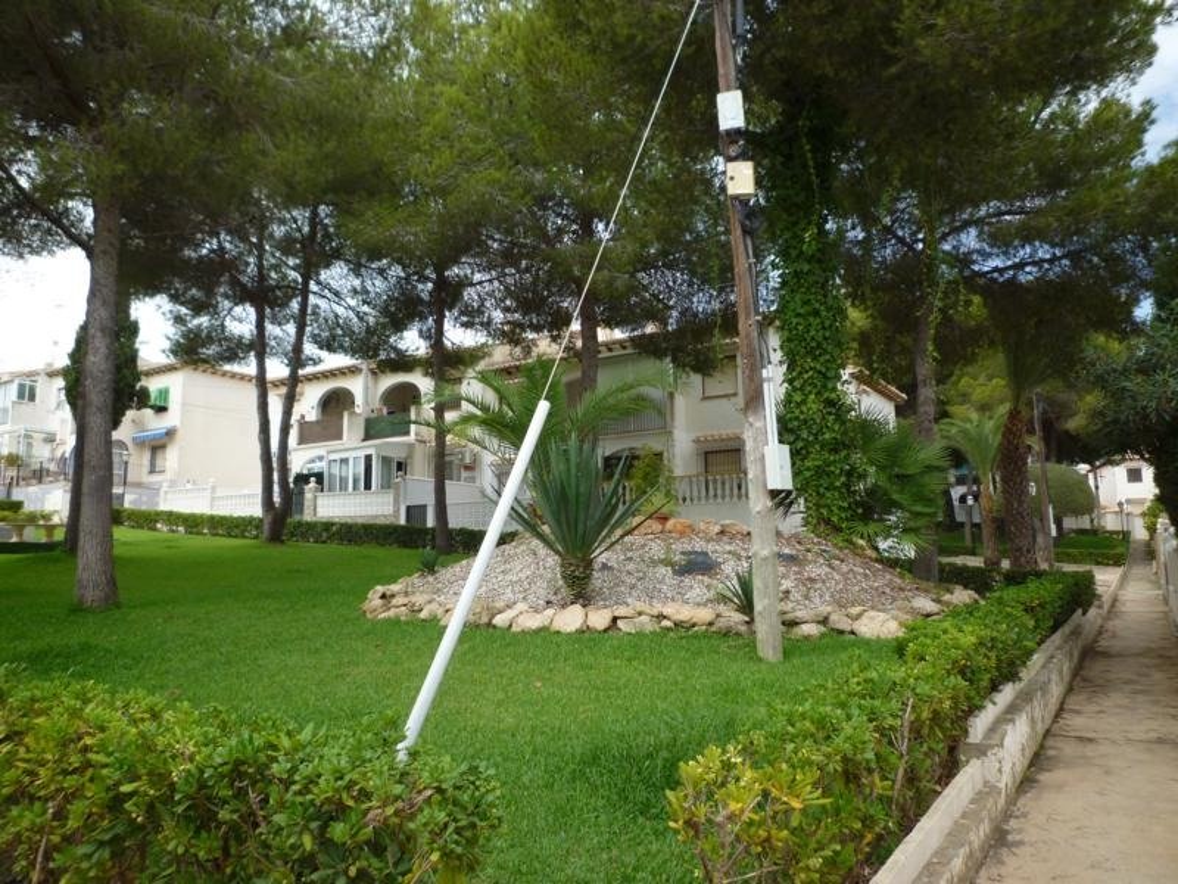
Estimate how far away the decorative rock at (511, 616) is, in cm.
885.9
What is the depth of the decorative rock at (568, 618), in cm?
853.9
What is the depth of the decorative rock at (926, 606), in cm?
895.7
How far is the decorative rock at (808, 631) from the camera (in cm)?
815.2
